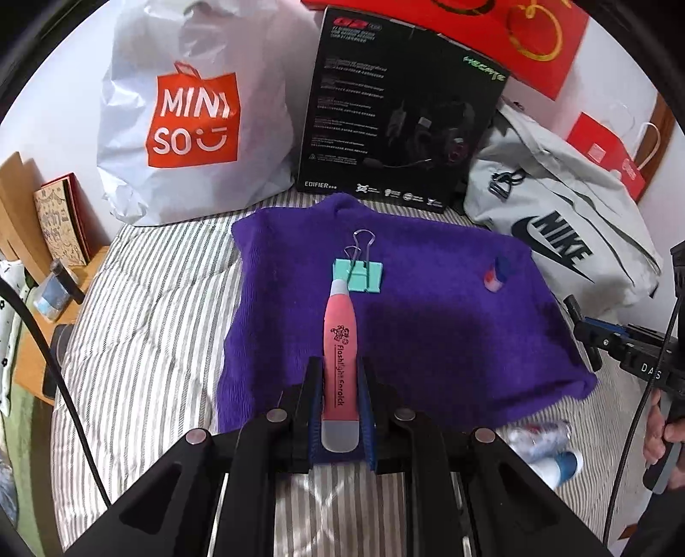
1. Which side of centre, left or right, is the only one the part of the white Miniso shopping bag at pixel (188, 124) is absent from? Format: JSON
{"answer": "right"}
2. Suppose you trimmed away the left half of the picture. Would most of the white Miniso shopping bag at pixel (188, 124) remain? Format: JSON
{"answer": "no"}
